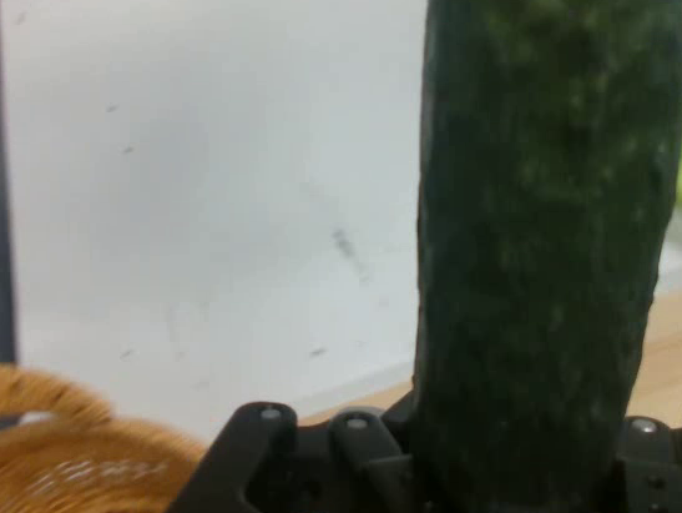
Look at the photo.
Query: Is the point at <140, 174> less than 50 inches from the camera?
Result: yes
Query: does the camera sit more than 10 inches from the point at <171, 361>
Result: yes
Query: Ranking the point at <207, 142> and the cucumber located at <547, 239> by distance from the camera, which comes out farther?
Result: point at <207, 142>
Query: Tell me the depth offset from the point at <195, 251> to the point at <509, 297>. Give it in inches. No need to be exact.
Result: -14
